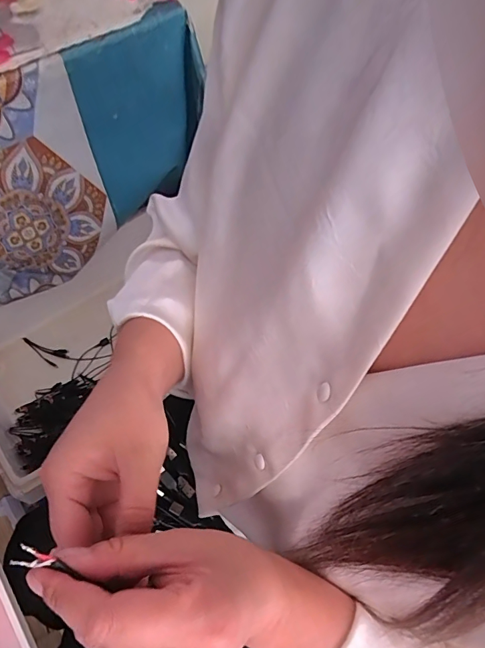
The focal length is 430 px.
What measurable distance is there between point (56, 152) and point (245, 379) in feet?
2.154

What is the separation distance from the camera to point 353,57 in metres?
0.217

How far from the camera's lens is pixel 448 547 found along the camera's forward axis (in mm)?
176

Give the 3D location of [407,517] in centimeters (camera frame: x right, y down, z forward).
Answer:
(7.5, 8.9, 18.8)

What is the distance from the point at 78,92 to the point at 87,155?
0.305 feet

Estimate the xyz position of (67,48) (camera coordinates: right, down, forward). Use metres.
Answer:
(-0.254, -0.371, 0.694)

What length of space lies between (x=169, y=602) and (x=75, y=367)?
0.903 metres

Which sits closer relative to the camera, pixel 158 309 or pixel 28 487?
pixel 158 309

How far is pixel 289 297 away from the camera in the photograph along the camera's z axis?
23.5 centimetres

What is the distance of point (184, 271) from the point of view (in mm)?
339

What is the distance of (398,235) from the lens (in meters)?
0.199

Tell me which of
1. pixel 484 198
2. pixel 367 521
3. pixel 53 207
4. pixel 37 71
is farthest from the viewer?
pixel 53 207

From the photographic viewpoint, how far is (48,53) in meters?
0.691

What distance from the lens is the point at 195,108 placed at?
855 millimetres

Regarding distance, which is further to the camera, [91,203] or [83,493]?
[91,203]

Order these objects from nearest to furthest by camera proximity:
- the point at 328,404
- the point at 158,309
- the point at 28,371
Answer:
the point at 328,404
the point at 158,309
the point at 28,371

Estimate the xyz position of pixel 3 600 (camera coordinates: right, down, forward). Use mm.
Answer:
(-213, 244, 317)

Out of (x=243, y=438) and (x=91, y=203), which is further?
(x=91, y=203)

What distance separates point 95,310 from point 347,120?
949 mm

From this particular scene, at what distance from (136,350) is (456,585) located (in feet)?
0.710

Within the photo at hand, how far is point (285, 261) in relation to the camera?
0.233 metres

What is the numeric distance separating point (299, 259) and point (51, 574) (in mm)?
184

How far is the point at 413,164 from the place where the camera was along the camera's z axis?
0.193 m
